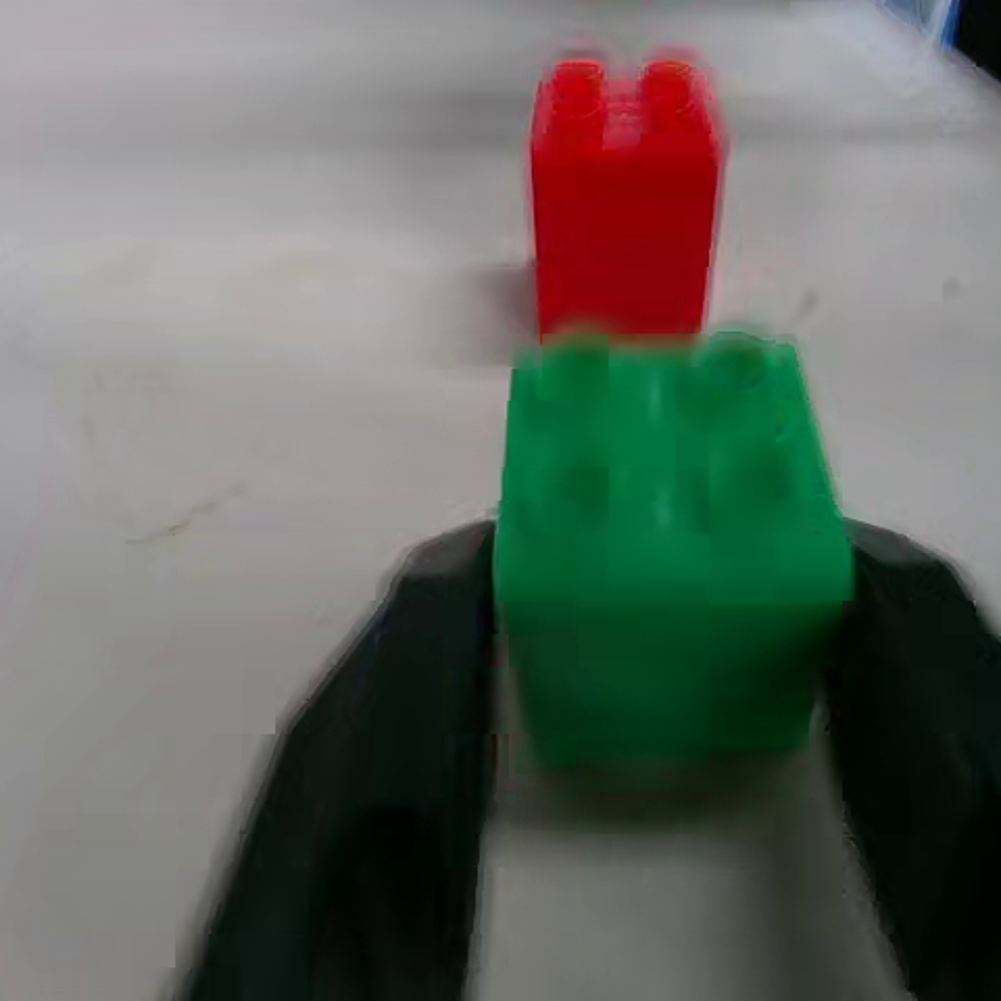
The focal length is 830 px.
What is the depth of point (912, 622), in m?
0.070
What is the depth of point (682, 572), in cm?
7.5
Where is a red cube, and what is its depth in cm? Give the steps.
Pixel: (626, 197)
Edges: (531, 197), (720, 194)
Size in the image = √((720 − 531)² + (197 − 194)²) = 189 px
True size ≈ 3.0 cm
Distance = focal length × true size ÷ size in the image = 830 × 3.0 ÷ 189 = 13.2 cm
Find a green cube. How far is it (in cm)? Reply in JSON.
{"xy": [664, 551], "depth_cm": 7.5}
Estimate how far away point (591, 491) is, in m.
0.080
